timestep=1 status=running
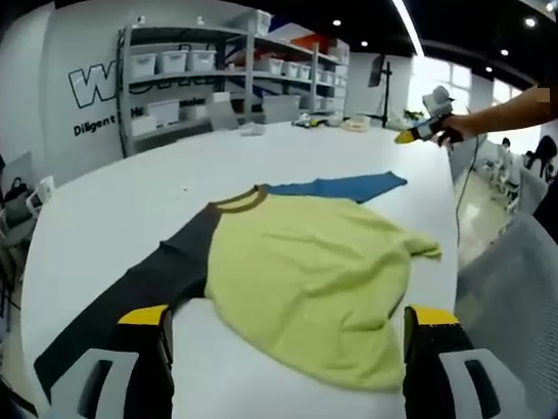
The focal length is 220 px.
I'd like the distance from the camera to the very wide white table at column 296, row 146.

0.893 meters.

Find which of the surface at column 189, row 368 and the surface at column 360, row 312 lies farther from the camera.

The surface at column 360, row 312.

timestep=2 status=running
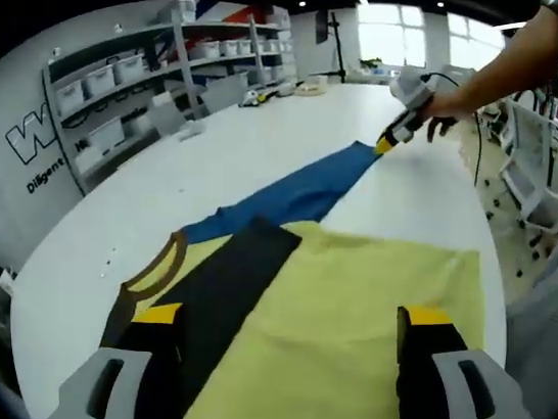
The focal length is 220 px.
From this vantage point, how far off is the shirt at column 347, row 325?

0.178 meters.

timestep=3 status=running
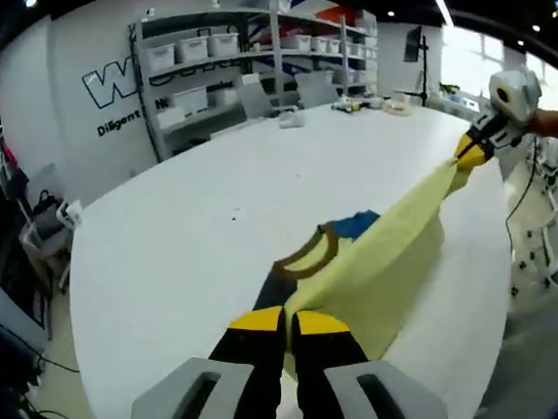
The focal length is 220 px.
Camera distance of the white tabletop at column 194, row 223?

0.483 meters.

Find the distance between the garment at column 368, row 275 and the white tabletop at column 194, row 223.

0.428 meters.

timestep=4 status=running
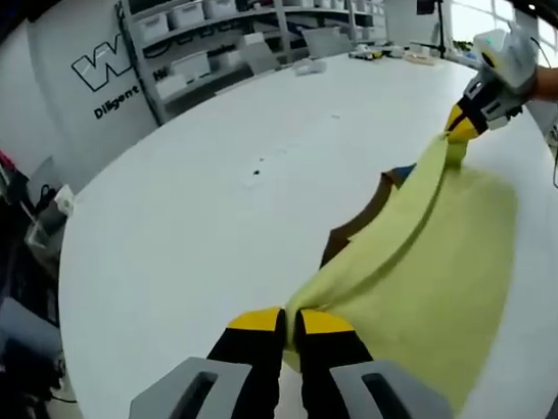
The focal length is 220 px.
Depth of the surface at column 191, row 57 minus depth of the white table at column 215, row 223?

1.298 meters.

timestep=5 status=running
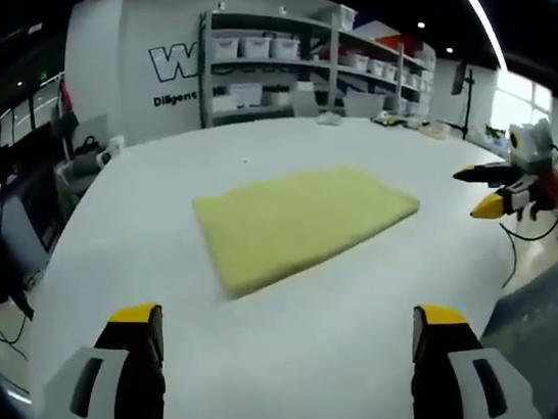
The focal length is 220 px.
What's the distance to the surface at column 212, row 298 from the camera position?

0.208 meters.

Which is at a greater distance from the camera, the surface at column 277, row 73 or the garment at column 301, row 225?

The surface at column 277, row 73.

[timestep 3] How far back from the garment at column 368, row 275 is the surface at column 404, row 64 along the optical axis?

3.476 meters.

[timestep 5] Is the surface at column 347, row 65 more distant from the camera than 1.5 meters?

Yes.

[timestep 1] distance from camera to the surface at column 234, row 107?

2.892 meters.

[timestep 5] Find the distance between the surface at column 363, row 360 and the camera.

0.146 meters.

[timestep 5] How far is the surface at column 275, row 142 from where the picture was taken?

0.717 meters.

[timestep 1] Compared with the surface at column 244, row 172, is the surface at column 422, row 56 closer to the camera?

No.

